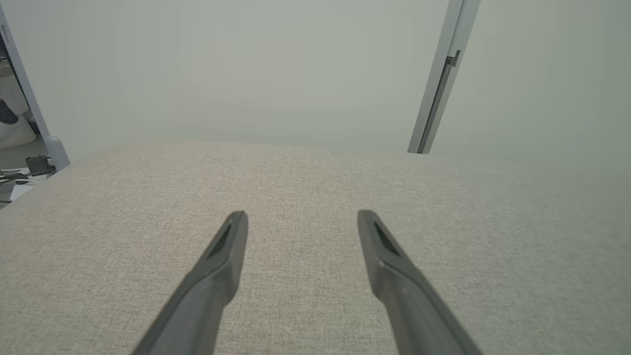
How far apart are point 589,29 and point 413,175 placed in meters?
0.523

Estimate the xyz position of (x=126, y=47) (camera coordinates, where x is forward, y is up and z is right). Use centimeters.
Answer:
(54.6, 26.0, -37.8)

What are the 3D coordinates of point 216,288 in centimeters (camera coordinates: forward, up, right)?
(7.4, -3.0, -2.6)

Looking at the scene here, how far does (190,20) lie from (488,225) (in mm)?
588

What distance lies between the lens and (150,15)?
51.6 centimetres

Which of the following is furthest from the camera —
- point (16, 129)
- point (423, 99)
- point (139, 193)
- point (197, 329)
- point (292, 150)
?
point (16, 129)

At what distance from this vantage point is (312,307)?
0.205 meters

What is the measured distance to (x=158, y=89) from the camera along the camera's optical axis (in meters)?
0.601

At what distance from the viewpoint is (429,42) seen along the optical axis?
0.551 m

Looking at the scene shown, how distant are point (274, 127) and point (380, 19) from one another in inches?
12.22

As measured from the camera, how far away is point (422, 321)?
0.065 m

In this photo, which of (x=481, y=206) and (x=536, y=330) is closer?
(x=536, y=330)

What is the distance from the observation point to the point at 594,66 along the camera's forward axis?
1.923 ft

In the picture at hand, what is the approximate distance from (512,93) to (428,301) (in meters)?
0.711

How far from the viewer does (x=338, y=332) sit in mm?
191

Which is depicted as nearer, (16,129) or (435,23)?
(435,23)

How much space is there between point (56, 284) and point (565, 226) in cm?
48.8

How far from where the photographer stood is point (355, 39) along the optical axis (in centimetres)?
54.7

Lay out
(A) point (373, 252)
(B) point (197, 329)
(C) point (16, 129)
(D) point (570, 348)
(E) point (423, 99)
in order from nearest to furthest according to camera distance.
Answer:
(B) point (197, 329) → (A) point (373, 252) → (D) point (570, 348) → (E) point (423, 99) → (C) point (16, 129)

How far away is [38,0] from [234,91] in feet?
1.280

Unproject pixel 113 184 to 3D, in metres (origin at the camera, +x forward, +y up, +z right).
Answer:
(0.339, -0.008, -0.250)

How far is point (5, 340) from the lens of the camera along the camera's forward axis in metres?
0.168

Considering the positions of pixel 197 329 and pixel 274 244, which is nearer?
pixel 197 329
